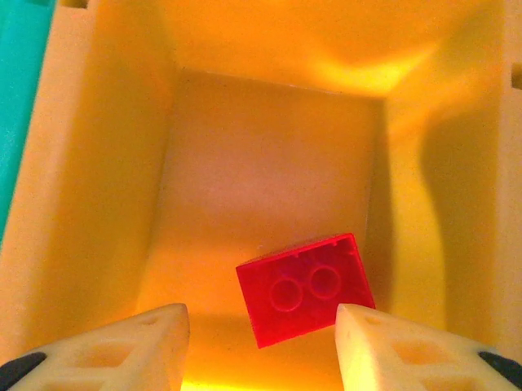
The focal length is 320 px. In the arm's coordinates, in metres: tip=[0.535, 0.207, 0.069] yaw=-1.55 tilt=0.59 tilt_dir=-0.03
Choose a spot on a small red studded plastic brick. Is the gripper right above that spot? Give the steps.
Small red studded plastic brick: pixel (306, 289)
Going straight down, the gripper lands at: (260, 305)
Offset right in the picture ≈ 0.016 m
Offset up in the picture ≈ 0.006 m
Picture right, in the arm's axes = (cos(yaw), sin(yaw)) = (cos(-1.55), sin(-1.55)) = (0.021, -1.000)
Picture up, in the arm's axes = (-sin(yaw), cos(yaw)) = (1.000, 0.021)
Move = offset right * picture right + offset up * picture up = 0.016 * (0.021, -1.000) + 0.006 * (1.000, 0.021) = (0.006, -0.016) m
Target = tip + move = (0.535, 0.207) + (0.006, -0.016) = (0.541, 0.191) m
Distance to move = sqrt(0.006^2 + (-0.016)^2) = 0.017 m
Lined up (within 0.02 m)? 0.017 < 0.02, so yes
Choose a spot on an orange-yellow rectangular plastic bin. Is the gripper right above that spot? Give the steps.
Orange-yellow rectangular plastic bin: pixel (106, 163)
Going straight down, the gripper lands at: (260, 305)
Offset right in the picture ≈ -0.044 m
Offset up in the picture ≈ 0.045 m
Picture right, in the arm's axes = (cos(yaw), sin(yaw)) = (cos(-1.55), sin(-1.55)) = (0.021, -1.000)
Picture up, in the arm's axes = (-sin(yaw), cos(yaw)) = (1.000, 0.021)
Move = offset right * picture right + offset up * picture up = -0.044 * (0.021, -1.000) + 0.045 * (1.000, 0.021) = (0.044, 0.045) m
Target = tip + move = (0.535, 0.207) + (0.044, 0.045) = (0.579, 0.252) m
Distance to move = sqrt(0.044^2 + 0.045^2) = 0.063 m
Lined up (within 0.02 m)? 0.063 >= 0.02, so no
